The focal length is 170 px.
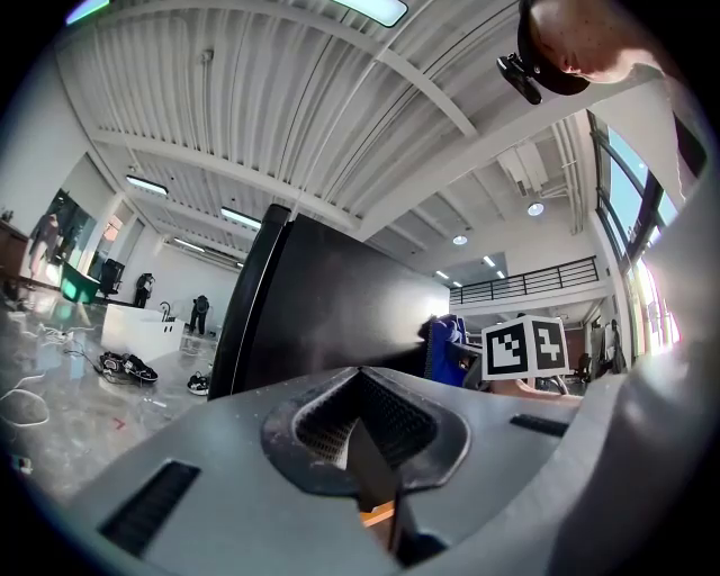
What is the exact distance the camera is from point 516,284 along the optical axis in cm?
426.6

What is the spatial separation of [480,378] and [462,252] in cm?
538.1

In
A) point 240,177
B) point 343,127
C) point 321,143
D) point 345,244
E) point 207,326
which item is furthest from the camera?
point 207,326

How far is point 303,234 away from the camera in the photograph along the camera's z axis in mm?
220

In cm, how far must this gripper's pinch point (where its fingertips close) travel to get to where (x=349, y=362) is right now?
12.0

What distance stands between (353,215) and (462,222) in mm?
2940

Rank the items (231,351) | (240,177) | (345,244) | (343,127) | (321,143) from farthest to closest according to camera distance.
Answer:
(240,177) > (321,143) > (343,127) > (345,244) > (231,351)

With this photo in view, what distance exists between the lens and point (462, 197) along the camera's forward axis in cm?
309.9

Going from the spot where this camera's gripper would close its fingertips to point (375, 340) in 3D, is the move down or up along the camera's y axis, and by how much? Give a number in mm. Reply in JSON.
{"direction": "down", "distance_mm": 29}

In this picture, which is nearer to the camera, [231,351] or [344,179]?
[231,351]

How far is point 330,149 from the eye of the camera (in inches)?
63.63

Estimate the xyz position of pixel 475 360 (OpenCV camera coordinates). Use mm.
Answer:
(156, 102, 192)

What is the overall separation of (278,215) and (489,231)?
543.0cm

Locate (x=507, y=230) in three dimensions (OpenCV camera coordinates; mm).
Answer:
(3910, -1453, 3506)

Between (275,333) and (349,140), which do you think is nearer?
(275,333)

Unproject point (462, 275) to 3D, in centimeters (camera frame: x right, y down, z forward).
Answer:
(367.5, -36.0, 546.5)

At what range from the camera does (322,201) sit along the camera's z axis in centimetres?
243.2

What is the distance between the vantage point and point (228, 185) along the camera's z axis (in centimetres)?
222.6

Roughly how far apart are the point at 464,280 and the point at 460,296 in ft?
2.014

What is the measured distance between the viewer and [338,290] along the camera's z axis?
231 millimetres

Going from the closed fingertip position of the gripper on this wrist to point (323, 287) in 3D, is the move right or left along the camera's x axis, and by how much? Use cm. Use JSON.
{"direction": "left", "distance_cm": 5.5}

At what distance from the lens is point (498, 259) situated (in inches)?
169.16

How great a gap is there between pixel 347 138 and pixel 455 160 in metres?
1.116

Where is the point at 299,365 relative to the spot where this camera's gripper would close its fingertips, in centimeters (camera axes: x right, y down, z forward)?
(-7.8, 4.1, 7.3)

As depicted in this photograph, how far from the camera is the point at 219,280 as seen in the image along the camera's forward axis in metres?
4.123

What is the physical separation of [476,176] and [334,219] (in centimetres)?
284.8

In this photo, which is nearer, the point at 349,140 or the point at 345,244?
the point at 345,244
